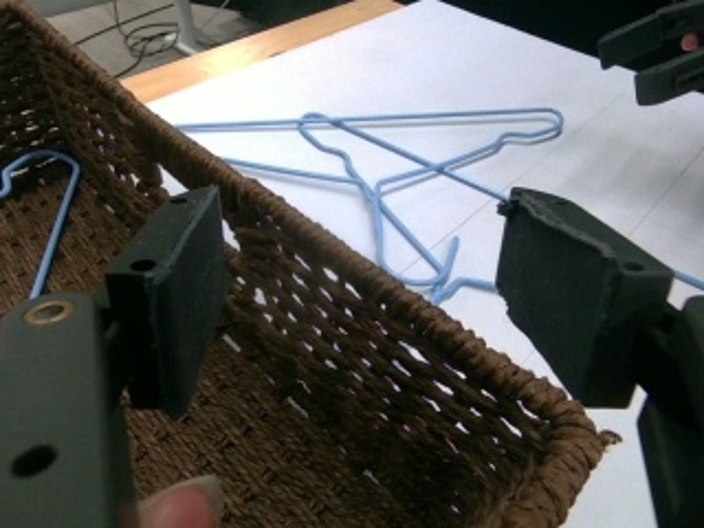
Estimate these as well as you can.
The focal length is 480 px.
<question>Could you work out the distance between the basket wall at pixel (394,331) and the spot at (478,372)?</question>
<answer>about 3.2 centimetres</answer>
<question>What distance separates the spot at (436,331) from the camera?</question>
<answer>about 14.4 centimetres</answer>
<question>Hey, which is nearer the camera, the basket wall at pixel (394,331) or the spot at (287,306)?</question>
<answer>the basket wall at pixel (394,331)</answer>
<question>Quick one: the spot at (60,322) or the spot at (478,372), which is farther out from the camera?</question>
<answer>the spot at (478,372)</answer>
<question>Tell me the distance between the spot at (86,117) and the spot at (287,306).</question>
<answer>about 18.8 centimetres</answer>
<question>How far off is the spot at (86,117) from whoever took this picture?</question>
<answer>about 28.3 centimetres</answer>
